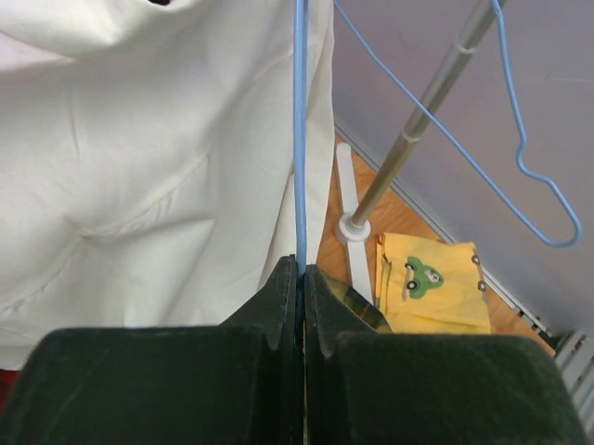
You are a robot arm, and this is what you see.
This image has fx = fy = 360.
Report the depth value at the spot at x=219, y=197. Answer in m. Reply in plain English.
=> Depth: 0.27 m.
Find which of the spot at x=85, y=278 and the spot at x=50, y=177 lies farther from the camera. Reply in plain English.
=> Looks like the spot at x=85, y=278.
Depth to the spot at x=498, y=143, please. Answer in m. Reply in plain English.
=> 0.55 m or so.
From this vantage point, how far off is the spot at x=140, y=48? Answer in m. Reply in plain English.
=> Depth: 0.18 m.
